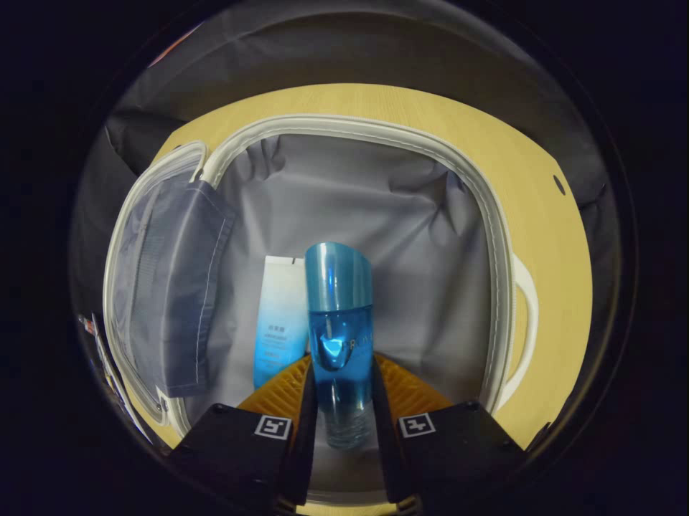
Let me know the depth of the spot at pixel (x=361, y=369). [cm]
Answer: 10.9
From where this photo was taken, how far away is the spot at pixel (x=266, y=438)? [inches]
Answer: 2.1
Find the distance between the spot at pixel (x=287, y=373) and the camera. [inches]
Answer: 4.3
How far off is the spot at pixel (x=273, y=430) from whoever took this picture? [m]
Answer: 0.058
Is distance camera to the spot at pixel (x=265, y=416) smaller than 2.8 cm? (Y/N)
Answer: N
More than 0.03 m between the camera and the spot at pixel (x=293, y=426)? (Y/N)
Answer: Y
